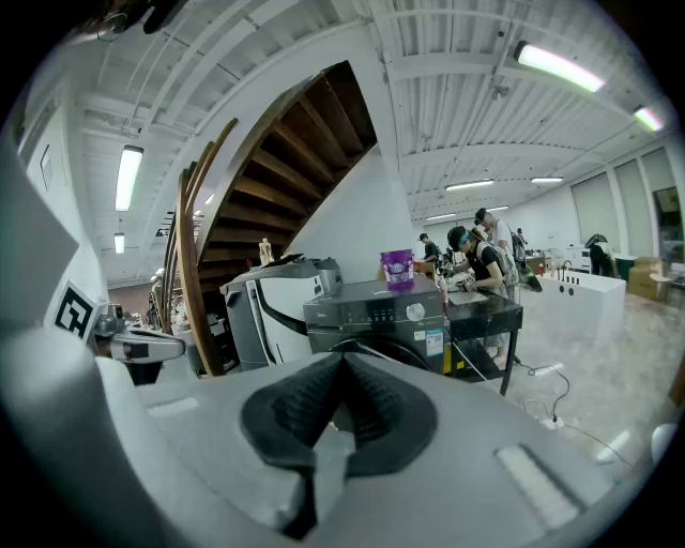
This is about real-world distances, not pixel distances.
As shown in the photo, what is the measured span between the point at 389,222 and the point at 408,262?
1.421m

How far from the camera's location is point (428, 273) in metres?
1.519

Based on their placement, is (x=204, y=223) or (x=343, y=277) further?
(x=343, y=277)

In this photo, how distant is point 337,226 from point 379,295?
164.2 centimetres

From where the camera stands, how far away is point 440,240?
4527 millimetres

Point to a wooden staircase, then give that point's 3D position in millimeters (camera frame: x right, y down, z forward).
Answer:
(231, 181), at (-856, -716, 997)

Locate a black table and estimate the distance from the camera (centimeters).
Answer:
(487, 311), 79.8 centimeters

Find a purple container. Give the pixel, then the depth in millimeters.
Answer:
[398, 268], 728 millimeters

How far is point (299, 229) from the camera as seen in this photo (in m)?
2.193

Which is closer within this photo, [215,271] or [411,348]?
[411,348]

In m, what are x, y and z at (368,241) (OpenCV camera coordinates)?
(0.325, -0.425, 2.031)

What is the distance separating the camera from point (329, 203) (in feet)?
6.811

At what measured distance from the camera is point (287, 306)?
93.6cm

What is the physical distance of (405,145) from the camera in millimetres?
1946

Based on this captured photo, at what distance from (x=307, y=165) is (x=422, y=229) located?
425.6 cm

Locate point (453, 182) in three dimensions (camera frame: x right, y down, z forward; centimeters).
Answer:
(257.9, -216.2, 306.9)

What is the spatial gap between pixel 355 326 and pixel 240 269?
1.951m

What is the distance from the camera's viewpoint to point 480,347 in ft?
2.780

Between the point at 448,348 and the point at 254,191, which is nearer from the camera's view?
the point at 448,348

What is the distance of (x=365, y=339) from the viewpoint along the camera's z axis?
606 mm
